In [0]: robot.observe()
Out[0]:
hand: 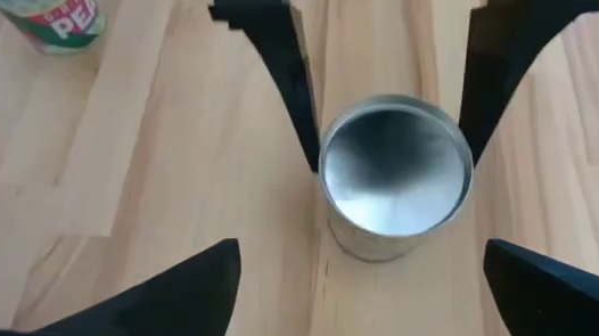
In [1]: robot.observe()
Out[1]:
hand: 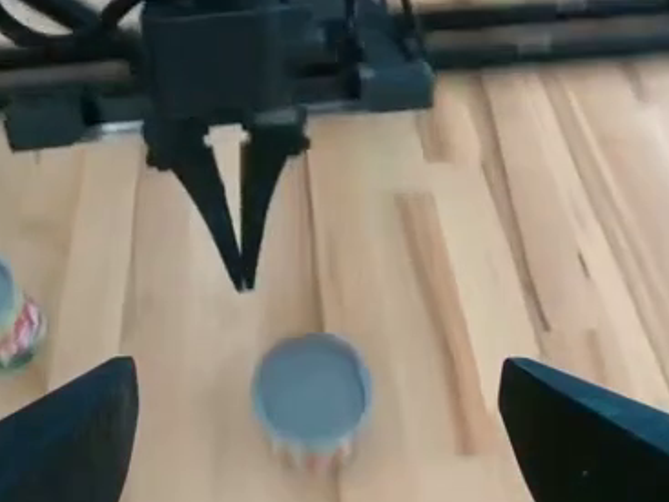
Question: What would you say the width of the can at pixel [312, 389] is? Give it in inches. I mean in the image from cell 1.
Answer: 2.5 inches

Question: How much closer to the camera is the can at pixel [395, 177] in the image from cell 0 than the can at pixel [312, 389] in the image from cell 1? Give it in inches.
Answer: 6.3 inches

